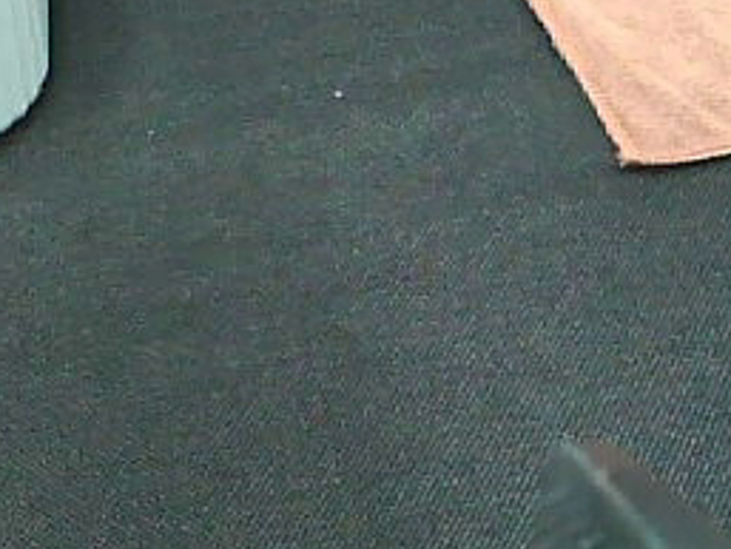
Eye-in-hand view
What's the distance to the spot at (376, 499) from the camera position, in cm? 39.9 centimetres
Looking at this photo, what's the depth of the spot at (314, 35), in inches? 19.8 inches
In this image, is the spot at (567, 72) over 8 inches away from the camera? yes
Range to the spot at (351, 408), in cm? 41.6 centimetres
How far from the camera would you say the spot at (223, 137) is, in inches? 18.6 inches
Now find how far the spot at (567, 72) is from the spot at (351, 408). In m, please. 0.157 metres
